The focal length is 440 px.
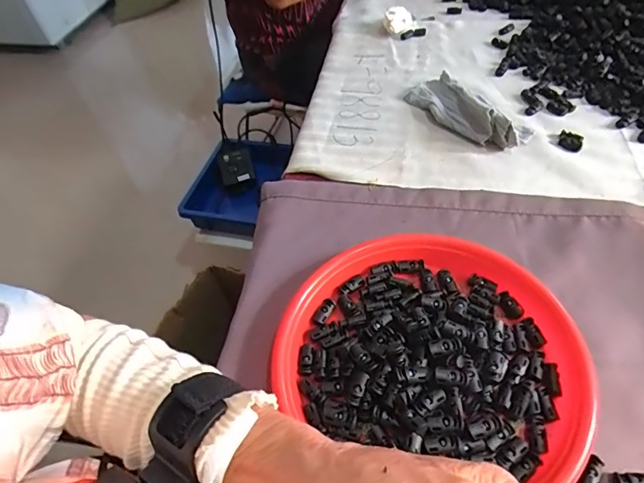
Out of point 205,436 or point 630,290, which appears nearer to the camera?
point 205,436

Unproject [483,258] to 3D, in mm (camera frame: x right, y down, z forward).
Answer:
(159, 16, 431)

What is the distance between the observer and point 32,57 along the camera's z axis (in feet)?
6.066

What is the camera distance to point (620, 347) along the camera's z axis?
0.387 m

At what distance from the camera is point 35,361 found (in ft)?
0.819

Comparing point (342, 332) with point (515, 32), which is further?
point (515, 32)

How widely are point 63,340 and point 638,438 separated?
0.419 m

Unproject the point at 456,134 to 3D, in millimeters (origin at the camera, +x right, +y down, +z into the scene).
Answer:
(178, -142, 582)

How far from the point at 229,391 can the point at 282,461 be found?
0.052 m

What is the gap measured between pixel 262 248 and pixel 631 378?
371mm

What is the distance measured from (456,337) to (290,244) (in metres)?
0.201

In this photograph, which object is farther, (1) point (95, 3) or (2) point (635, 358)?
(1) point (95, 3)

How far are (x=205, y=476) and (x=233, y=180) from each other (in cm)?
82.8

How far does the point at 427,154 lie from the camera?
1.854 ft

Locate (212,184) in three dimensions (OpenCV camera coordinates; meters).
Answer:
(-0.244, -0.128, 0.983)

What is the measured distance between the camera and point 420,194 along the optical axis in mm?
517

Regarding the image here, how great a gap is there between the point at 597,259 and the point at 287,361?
0.322 meters

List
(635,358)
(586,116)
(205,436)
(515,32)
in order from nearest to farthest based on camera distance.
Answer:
(205,436) < (635,358) < (586,116) < (515,32)

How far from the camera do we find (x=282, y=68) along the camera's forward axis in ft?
3.353

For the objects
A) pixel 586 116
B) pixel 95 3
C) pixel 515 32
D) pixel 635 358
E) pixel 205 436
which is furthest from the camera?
pixel 95 3

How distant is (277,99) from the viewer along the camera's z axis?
3.585 ft

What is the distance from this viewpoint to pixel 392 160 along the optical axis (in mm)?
571

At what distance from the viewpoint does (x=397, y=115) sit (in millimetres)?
628
